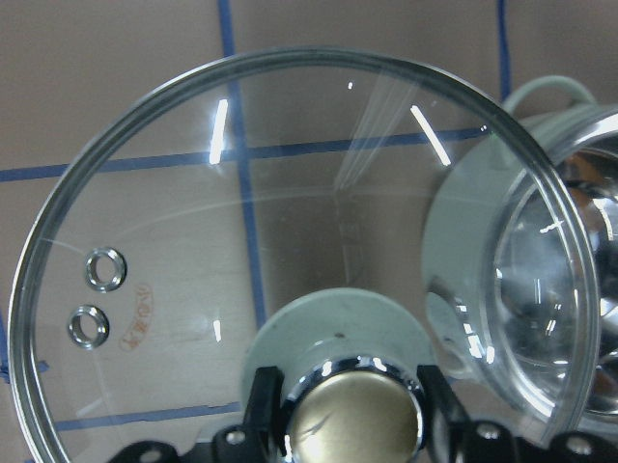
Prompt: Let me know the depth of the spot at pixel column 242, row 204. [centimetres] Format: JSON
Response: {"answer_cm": 40.2}

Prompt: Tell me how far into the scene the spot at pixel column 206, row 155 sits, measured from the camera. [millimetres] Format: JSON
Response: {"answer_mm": 395}

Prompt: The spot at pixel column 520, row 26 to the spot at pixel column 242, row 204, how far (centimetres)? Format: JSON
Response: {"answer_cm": 29.5}

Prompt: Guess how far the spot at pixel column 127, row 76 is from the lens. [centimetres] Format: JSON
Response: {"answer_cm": 38.2}

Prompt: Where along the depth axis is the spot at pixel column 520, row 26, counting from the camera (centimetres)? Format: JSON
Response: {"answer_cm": 39.6}

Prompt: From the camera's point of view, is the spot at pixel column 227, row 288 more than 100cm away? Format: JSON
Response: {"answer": false}

